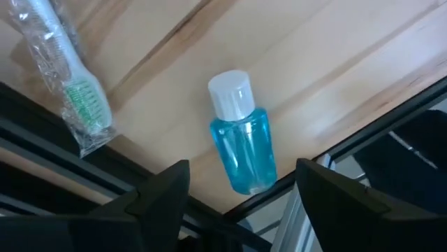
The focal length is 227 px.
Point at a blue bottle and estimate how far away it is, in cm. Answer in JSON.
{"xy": [240, 143], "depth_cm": 13.5}
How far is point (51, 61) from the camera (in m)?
0.11
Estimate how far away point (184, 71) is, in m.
0.12
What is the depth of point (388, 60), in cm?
13.9
